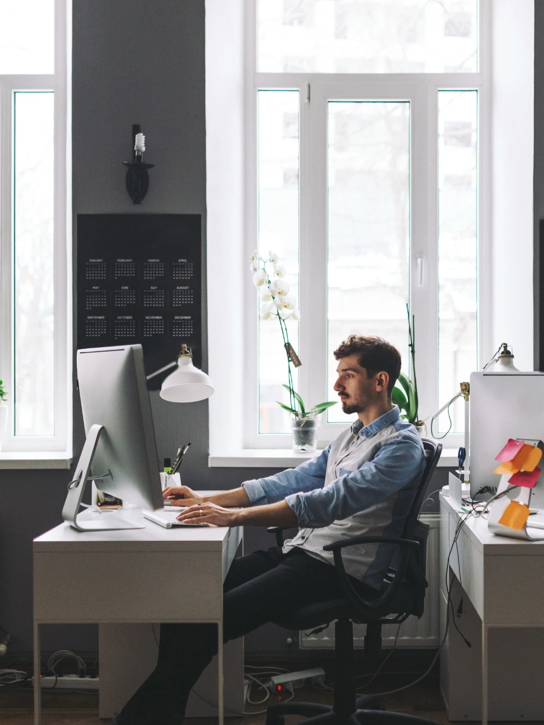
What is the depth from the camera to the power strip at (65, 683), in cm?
305.7
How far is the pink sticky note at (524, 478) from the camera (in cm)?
223.2
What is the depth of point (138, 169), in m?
3.146
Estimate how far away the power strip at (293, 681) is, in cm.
303.9
